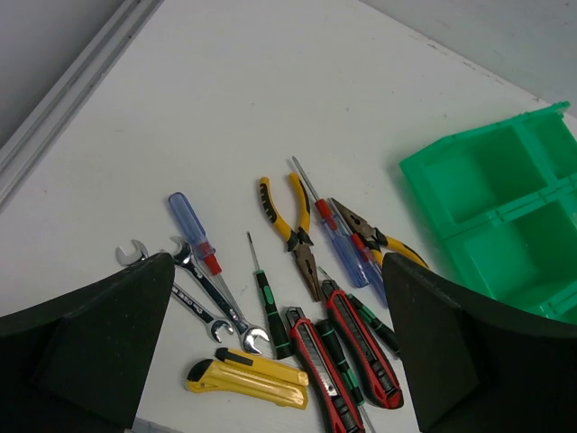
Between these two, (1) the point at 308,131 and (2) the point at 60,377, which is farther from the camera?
(1) the point at 308,131

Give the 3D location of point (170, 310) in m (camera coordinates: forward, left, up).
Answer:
(0.366, 0.126, -0.093)

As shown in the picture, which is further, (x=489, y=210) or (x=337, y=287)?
(x=489, y=210)

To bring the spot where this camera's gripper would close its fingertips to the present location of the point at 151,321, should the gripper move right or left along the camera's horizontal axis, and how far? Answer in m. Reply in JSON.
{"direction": "left", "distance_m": 0.045}

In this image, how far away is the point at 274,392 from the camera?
0.359 metres

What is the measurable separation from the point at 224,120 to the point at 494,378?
441 mm

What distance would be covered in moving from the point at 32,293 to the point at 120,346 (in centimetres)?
30.7

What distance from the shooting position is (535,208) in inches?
17.94

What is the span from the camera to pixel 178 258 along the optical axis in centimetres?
38.2

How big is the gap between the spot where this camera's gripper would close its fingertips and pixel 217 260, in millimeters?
260

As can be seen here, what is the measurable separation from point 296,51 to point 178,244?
1.130 feet

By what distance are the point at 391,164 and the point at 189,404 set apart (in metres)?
0.397

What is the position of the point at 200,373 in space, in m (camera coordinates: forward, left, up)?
(0.341, 0.088, -0.148)

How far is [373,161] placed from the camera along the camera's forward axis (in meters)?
0.504

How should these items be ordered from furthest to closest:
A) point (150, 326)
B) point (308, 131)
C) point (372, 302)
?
1. point (308, 131)
2. point (372, 302)
3. point (150, 326)

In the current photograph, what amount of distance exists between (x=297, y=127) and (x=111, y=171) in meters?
0.242

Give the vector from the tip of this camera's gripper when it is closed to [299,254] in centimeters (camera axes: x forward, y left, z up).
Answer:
(26.4, -1.6, -2.3)

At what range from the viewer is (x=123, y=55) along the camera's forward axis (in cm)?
45.1

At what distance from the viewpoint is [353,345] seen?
39.3 centimetres

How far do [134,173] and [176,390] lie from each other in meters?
0.238

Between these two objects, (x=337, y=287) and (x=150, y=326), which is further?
(x=337, y=287)

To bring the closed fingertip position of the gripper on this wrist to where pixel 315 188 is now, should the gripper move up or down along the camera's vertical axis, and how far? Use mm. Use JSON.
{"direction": "up", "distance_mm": 60}

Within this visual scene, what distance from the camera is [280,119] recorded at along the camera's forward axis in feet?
1.589

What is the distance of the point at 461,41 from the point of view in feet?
2.055

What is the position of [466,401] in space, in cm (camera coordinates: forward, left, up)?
(8.0, -4.0, -4.1)

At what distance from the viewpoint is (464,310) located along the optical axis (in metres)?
0.083

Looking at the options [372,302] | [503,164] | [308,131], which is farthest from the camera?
[503,164]
